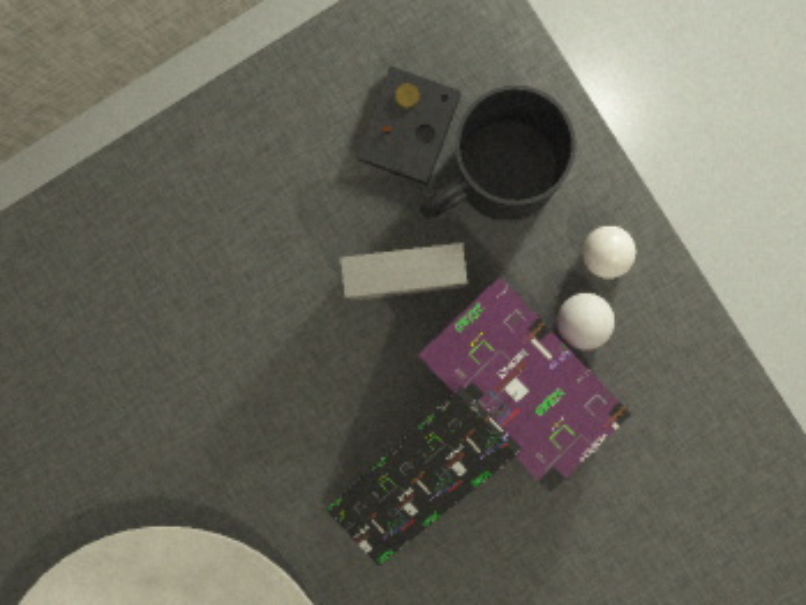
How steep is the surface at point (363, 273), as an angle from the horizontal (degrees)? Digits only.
0

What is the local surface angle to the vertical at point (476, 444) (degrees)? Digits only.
61

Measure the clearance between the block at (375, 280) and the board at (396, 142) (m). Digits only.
0.05

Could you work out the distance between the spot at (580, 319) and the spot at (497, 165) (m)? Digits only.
0.14

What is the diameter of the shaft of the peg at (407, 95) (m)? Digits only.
0.02

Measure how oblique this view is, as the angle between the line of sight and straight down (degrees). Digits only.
4

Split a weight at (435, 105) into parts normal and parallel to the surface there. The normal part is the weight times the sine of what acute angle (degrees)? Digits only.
87

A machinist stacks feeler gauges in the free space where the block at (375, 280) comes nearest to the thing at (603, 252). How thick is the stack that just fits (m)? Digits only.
0.09

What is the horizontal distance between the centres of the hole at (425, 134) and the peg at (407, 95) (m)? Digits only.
0.03

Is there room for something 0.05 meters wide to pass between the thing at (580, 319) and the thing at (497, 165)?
Yes

